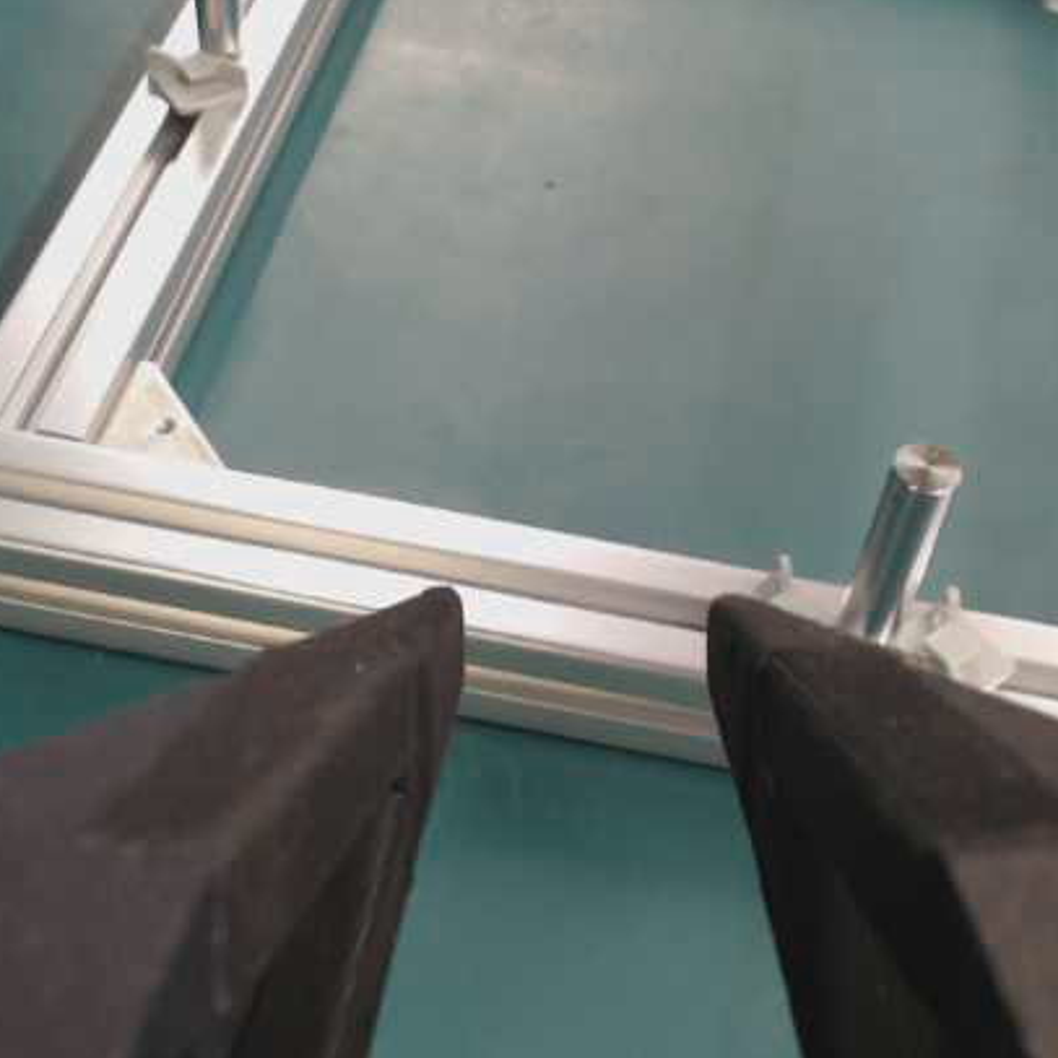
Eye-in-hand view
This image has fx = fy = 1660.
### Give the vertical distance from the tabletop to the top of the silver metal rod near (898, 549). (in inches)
3.2

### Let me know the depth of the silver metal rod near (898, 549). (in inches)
12.0

